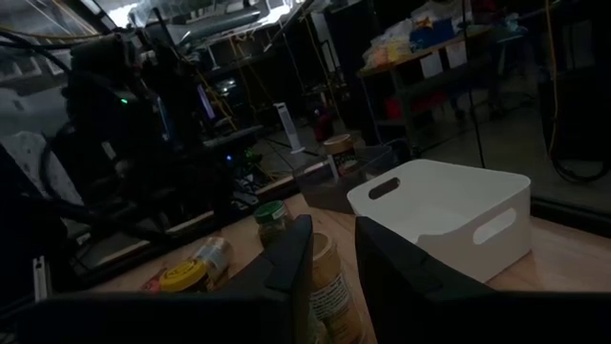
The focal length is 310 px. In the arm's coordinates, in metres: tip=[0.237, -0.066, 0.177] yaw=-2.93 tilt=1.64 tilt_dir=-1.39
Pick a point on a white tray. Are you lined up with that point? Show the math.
White tray: at (449, 215)
Where the gripper would land if lowered straight down: below the image
Offset right in the image ≈ 0.134 m
Offset up in the image ≈ 0.311 m
Image right, in the arm's axes = (cos(yaw), sin(yaw)) = (cos(-2.93), sin(-2.93)) = (-0.978, -0.210)
Image up, in the arm's axes = (-sin(yaw), cos(yaw)) = (0.210, -0.978)
Move = offset right × image right + offset up × image up = 0.134 × (-0.978, -0.210) + 0.311 × (0.210, -0.978) = (-0.066, -0.332) m
Goal = tip + move = (0.237, -0.066) + (-0.066, -0.332) = (0.171, -0.398) m
Distance to move = √((-0.066)² + (-0.332)²) = 0.338 m
Lined up (within 0.02 m)? 0.338 ≥ 0.02, so no
